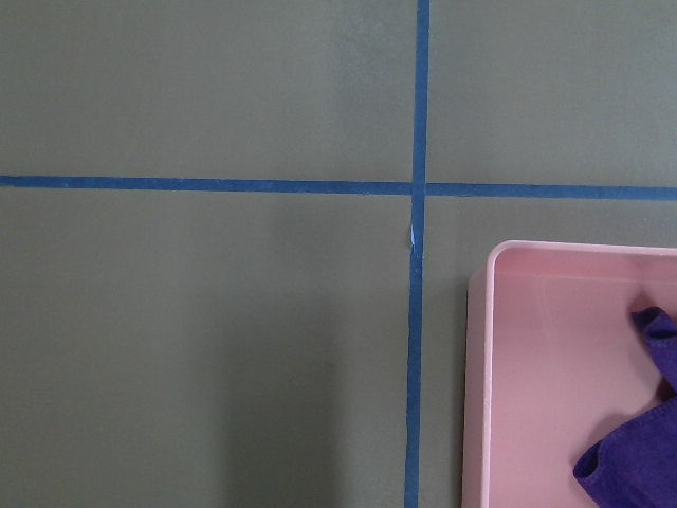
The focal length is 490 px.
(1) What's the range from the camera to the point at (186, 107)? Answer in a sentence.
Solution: The point at (186, 107) appears at a camera distance of 40.4 centimetres.
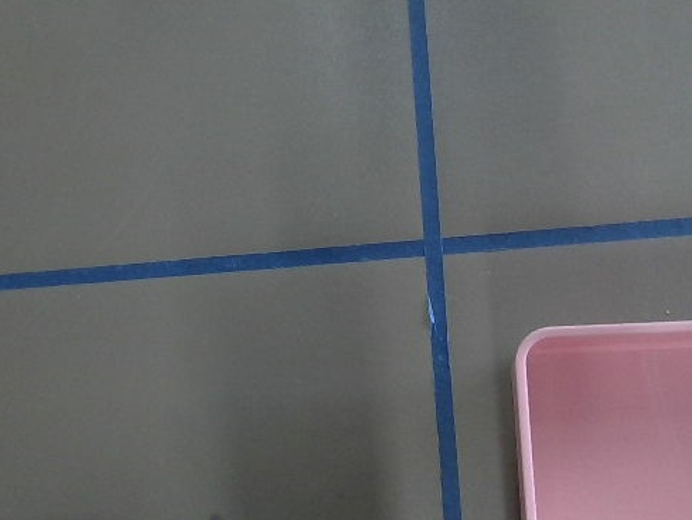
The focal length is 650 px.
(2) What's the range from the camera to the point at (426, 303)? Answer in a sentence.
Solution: The point at (426, 303) appears at a camera distance of 37.8 centimetres.
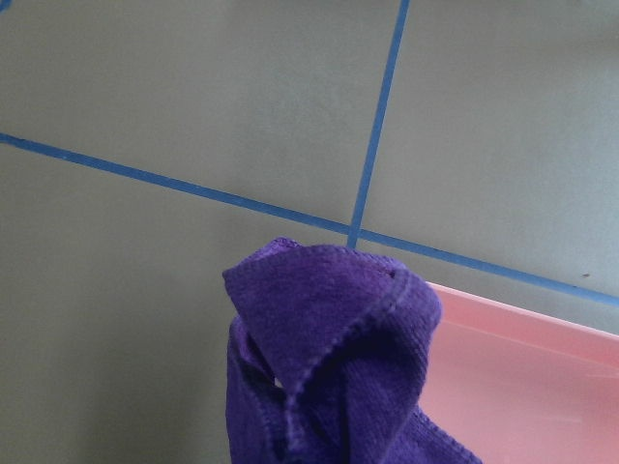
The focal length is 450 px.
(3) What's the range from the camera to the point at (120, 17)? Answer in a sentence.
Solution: The point at (120, 17) appears at a camera distance of 46.8 centimetres.
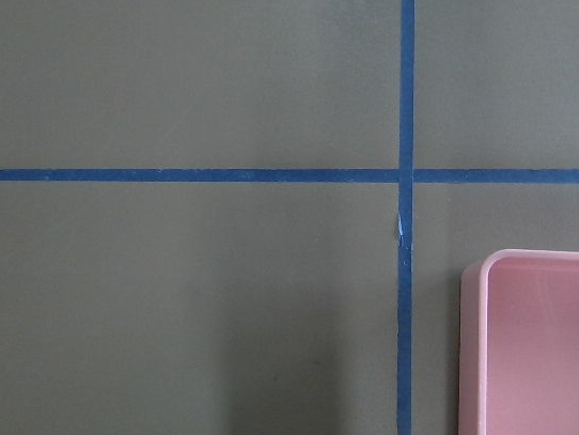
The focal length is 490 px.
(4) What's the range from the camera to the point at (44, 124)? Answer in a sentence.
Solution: The point at (44, 124) appears at a camera distance of 41.2 centimetres.
